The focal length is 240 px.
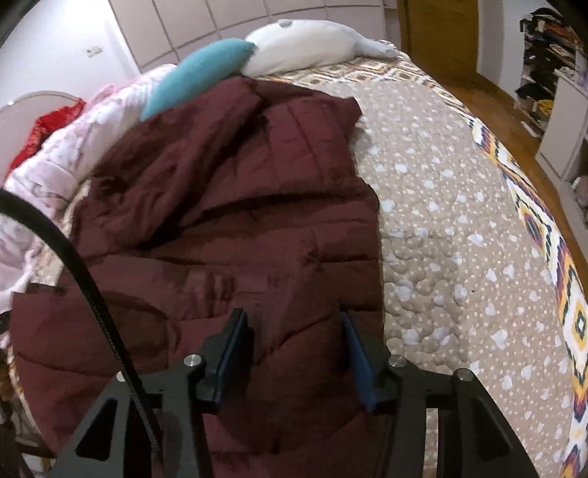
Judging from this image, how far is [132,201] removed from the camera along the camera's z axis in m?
0.210

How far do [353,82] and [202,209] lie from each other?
1.519ft

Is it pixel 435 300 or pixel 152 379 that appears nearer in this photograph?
pixel 152 379

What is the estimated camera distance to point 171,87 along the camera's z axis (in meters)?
0.560

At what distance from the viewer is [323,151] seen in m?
0.206

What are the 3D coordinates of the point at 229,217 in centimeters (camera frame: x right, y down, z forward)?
(-6.0, -2.1, 21.9)

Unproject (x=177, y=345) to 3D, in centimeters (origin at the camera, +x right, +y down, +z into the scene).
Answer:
(-9.1, 8.2, 15.7)

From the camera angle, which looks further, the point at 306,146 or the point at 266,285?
the point at 306,146

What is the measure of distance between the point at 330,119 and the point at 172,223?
7.53 inches

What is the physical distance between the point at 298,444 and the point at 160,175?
0.268m

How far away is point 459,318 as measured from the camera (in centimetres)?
14.3

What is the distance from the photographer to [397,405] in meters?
0.053

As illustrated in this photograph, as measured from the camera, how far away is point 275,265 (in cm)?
18.3

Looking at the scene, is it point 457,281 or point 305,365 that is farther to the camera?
point 457,281

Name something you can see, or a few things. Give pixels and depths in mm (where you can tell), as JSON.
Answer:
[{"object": "jacket", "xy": [227, 202], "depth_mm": 204}, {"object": "beige dotted quilt", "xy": [452, 226], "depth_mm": 189}, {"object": "white pillow", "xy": [305, 42]}]

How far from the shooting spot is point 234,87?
236 mm

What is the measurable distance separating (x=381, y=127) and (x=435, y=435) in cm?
36.3

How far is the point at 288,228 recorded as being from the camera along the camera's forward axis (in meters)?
0.201
